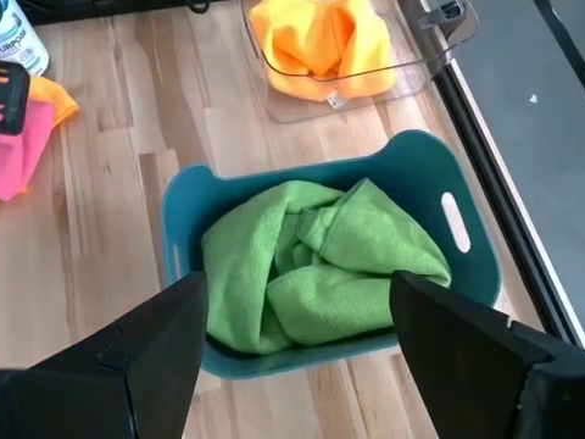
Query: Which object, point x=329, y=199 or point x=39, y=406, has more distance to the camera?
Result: Point x=329, y=199 sits farther back.
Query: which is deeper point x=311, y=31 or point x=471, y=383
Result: Point x=311, y=31 is further.
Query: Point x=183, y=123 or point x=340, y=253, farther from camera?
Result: Point x=183, y=123 is deeper.
